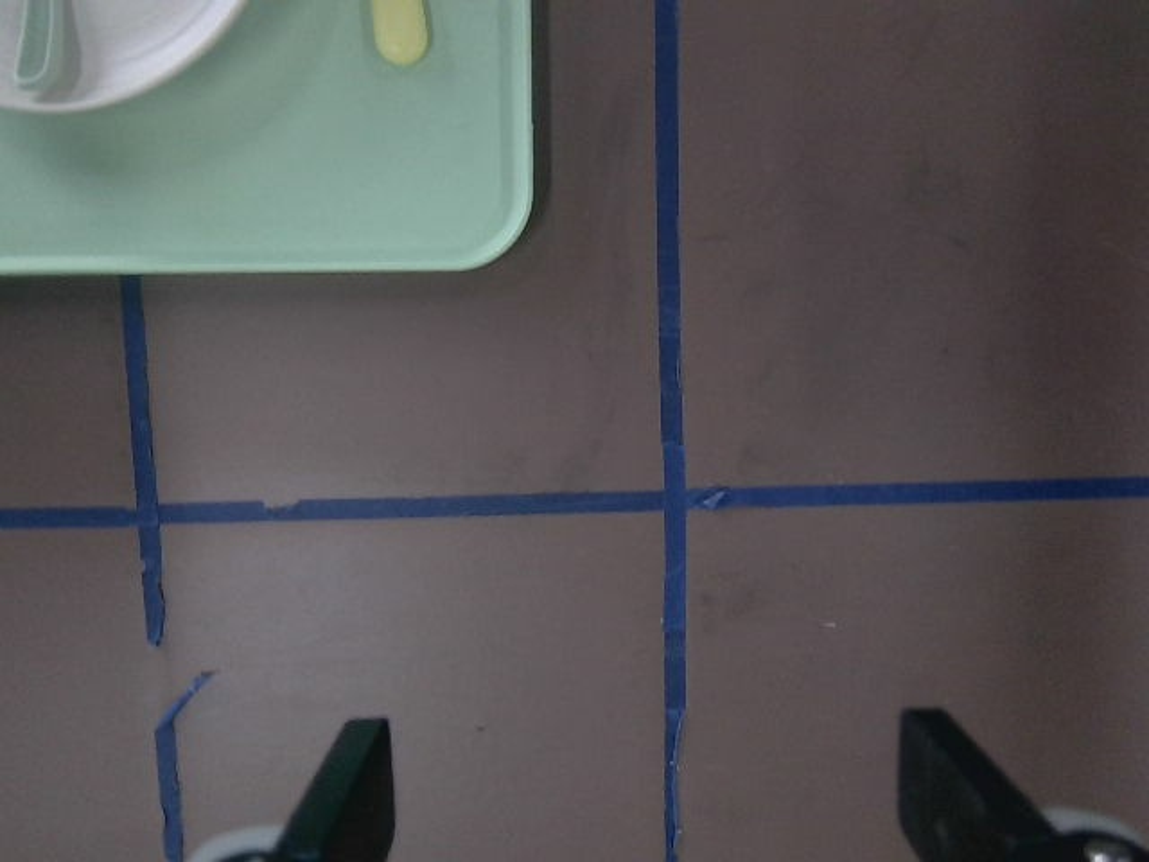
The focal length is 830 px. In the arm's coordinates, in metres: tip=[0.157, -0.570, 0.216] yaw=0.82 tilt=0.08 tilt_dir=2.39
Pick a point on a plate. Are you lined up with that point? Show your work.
Plate: pixel (130, 45)
Spot straight below the gripper: (609, 547)
Error right in the picture ≈ -0.204 m
Error up in the picture ≈ 0.228 m
Picture right, in the arm's axes = (cos(yaw), sin(yaw)) = (cos(0.82), sin(0.82)) = (0.682, 0.731)
Picture up, in the arm's axes = (-sin(yaw), cos(yaw)) = (-0.731, 0.682)
Move = error right · picture right + error up · picture up = -0.204 · (0.682, 0.731) + 0.228 · (-0.731, 0.682) = (-0.306, 0.006) m
Goal = tip + move = (0.157, -0.570) + (-0.306, 0.006) = (-0.149, -0.564) m
Length of the move = √((-0.306)² + 0.006²) = 0.306 m
Lined up (within 0.02 m)? 0.306 ≥ 0.02, so no
